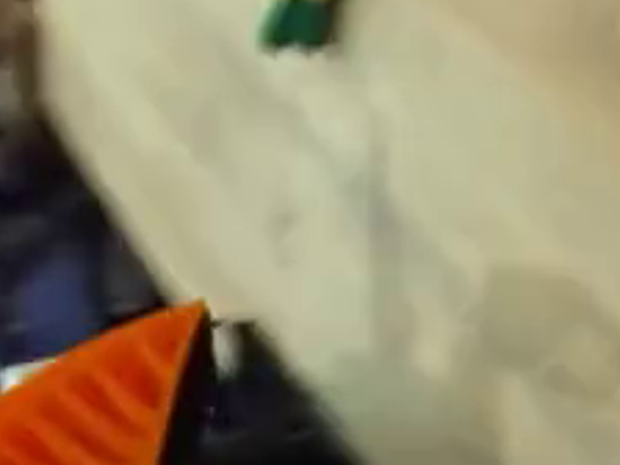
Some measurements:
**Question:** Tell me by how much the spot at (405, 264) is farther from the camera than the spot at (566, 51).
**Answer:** 11.6 cm.

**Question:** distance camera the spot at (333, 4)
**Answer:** 46.1 cm.

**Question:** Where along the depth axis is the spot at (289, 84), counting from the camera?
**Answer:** 52.3 cm.

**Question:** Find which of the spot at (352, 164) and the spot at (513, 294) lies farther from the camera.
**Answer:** The spot at (352, 164).

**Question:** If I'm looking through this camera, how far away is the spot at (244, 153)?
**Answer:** 58.5 cm.

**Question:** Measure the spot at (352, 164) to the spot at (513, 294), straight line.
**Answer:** 12.4 cm.

